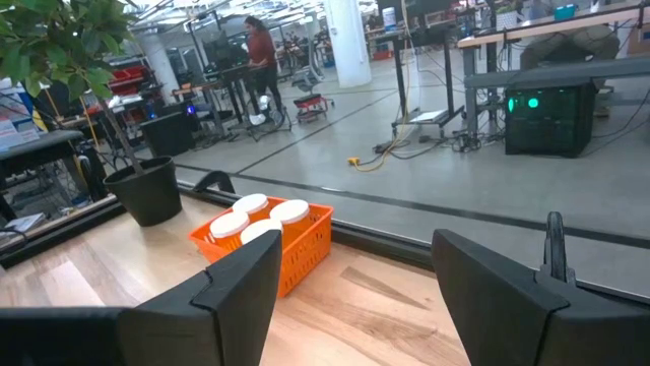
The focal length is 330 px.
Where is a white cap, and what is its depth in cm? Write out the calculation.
Pixel: (231, 223)
Edges: (210, 230), (248, 218)
Size in the image = √((248 - 210)² + (230 - 218)²) = 40 px
Actual size ≈ 4.7 cm
Distance from the camera = focal length · actual size / size in the image = 330 · 4.7 / 40 = 38.8 cm
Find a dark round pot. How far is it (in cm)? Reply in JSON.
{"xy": [147, 193], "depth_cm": 57.3}
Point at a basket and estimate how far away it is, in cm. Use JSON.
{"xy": [306, 252], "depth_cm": 35.4}
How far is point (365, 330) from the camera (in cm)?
29.0
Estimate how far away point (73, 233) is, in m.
0.63
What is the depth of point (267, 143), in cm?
418.6
